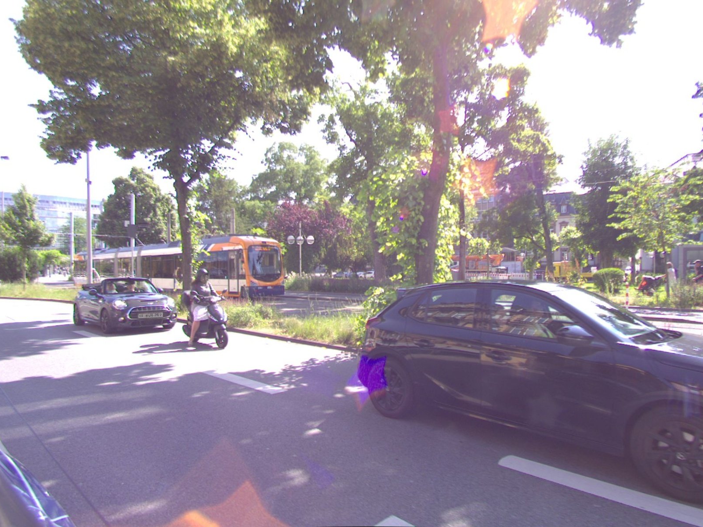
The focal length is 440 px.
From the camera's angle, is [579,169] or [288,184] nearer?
[579,169]

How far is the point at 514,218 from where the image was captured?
42189mm

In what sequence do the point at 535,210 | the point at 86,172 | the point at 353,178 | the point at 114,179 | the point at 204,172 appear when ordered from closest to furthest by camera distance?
the point at 204,172 → the point at 86,172 → the point at 353,178 → the point at 535,210 → the point at 114,179

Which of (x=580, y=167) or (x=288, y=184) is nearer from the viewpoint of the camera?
(x=580, y=167)

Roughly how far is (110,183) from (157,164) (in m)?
55.0

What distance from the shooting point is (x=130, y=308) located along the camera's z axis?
11260mm

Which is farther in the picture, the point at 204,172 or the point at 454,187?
the point at 204,172

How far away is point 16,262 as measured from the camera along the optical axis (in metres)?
33.6

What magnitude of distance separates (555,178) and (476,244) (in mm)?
43208

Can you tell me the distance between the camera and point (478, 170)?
342 inches

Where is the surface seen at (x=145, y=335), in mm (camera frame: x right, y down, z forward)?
(-5063, 1722, 11064)

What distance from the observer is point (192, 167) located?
1540 cm

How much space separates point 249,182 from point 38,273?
33.0 meters

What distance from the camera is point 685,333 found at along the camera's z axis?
3600 millimetres

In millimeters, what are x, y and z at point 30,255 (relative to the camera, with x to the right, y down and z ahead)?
(-24365, -599, 34511)

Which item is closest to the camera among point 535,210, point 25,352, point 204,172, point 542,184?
point 25,352

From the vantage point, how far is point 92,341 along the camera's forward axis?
9940mm

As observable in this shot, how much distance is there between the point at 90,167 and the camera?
75.9ft

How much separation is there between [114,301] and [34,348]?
231cm

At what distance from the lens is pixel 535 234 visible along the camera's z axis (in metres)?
41.9

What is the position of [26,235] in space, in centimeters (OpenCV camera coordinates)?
(-2121, -180, 2967)

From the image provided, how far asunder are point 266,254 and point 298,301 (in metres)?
3.21

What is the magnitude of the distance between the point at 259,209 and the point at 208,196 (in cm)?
1339
